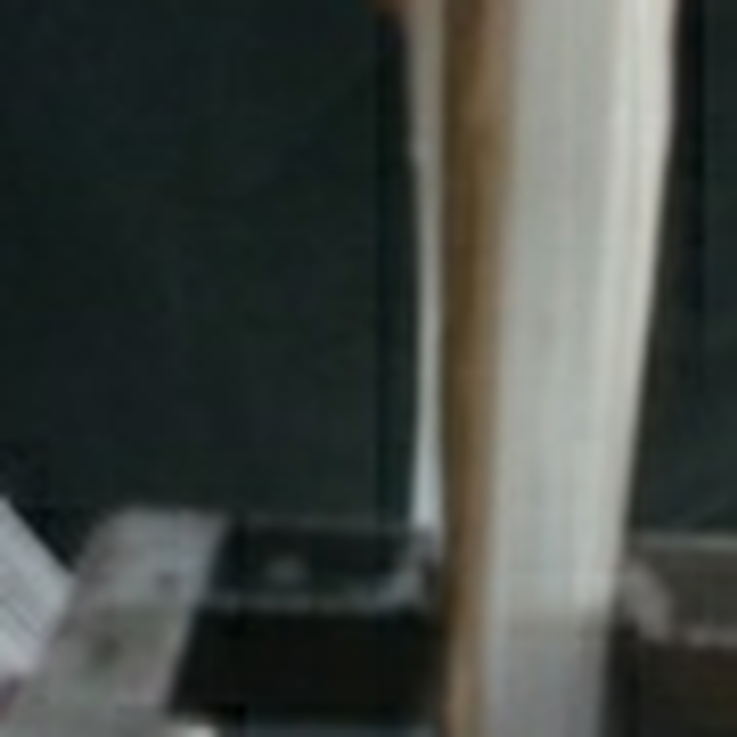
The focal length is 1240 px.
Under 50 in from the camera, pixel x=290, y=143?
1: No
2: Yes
2
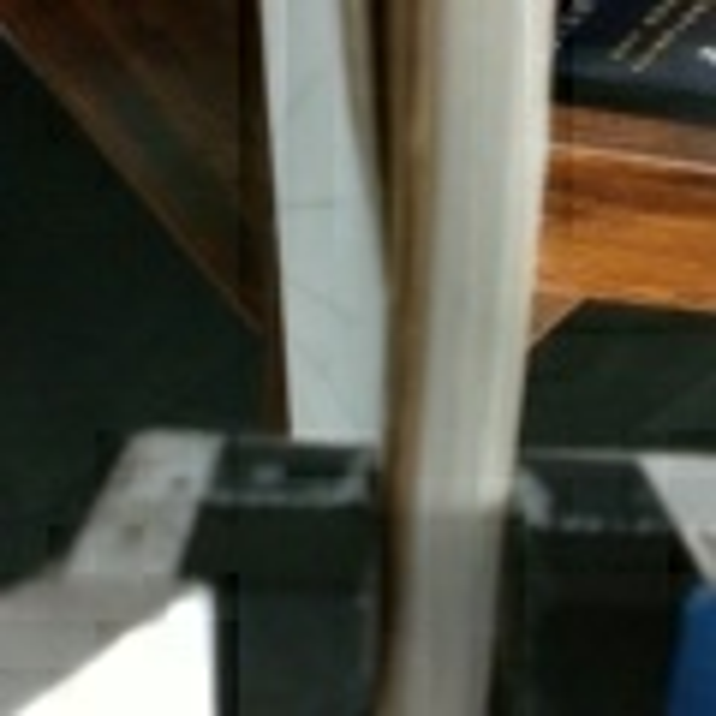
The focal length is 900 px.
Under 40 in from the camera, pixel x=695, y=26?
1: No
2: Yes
2
